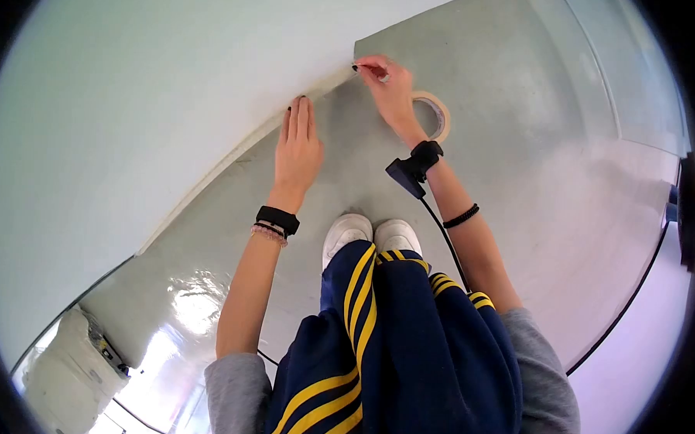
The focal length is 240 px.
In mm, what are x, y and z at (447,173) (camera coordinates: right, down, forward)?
(138, -59, 303)

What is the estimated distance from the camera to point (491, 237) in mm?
265

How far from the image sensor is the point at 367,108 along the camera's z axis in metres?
0.401

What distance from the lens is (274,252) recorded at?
12.01 inches

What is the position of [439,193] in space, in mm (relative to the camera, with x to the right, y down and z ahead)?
(130, -32, 316)

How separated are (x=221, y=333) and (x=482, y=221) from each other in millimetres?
356

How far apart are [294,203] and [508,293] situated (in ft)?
1.051

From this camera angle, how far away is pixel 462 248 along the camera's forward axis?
0.972 feet

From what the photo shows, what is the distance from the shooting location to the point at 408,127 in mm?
312

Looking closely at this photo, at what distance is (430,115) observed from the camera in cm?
41.0

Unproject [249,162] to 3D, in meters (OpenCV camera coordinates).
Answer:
(-0.193, -0.107, 0.432)

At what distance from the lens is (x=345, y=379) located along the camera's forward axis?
17.9 cm

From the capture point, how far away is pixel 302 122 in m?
0.332

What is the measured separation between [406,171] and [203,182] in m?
0.367

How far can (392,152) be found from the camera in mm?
428
